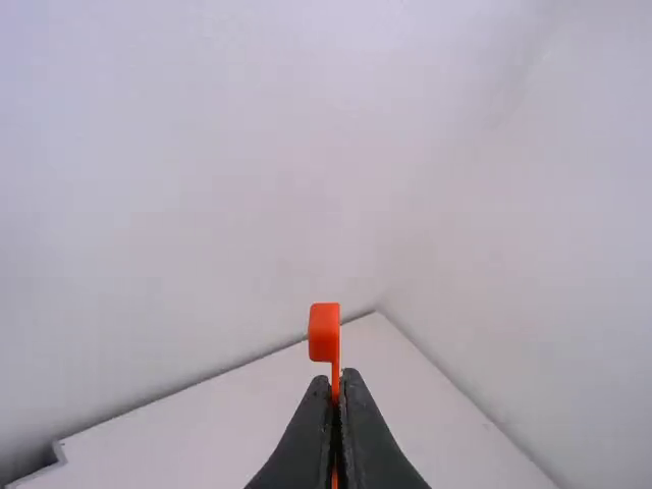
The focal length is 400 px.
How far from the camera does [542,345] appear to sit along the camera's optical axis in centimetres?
85.5

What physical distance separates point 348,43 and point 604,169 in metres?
0.579

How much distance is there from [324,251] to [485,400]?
0.576m

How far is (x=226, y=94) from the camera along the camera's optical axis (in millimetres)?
399

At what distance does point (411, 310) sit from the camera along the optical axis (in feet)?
3.447

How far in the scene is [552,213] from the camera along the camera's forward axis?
2.670ft

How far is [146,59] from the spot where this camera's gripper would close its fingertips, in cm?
34.0

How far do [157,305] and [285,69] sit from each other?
12.86 inches

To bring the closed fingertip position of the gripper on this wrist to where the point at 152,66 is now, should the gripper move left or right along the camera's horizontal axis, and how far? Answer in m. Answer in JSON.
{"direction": "left", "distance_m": 0.155}

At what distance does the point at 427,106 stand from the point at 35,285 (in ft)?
1.918

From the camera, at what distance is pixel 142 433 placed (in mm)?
556

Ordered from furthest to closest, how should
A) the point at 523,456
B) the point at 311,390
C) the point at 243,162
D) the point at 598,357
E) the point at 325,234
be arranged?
the point at 523,456
the point at 598,357
the point at 325,234
the point at 243,162
the point at 311,390

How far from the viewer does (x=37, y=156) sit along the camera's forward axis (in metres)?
0.303

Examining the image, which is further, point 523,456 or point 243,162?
point 523,456

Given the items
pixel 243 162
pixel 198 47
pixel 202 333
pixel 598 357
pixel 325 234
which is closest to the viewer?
pixel 198 47

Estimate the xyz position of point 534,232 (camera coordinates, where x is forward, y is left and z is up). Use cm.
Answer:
(83.9, -42.3, 3.3)

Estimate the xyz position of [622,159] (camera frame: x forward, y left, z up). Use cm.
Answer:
(72.9, -53.4, 16.5)

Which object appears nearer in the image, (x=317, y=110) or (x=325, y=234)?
(x=317, y=110)

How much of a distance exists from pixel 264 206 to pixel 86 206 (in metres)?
0.222

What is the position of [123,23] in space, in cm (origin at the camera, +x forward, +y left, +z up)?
(30.0, 16.1, 17.1)

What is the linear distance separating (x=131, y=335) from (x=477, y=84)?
0.692 m

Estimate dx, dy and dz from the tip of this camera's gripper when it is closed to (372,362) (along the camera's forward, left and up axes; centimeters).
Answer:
(82.0, -8.6, -22.7)

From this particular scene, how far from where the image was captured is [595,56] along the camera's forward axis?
2.416 feet

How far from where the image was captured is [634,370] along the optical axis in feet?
2.475

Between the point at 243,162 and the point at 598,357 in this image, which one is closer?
the point at 243,162

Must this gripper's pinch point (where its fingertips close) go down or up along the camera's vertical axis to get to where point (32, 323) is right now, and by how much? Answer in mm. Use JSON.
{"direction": "down", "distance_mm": 41}

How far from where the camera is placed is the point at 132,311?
0.482m
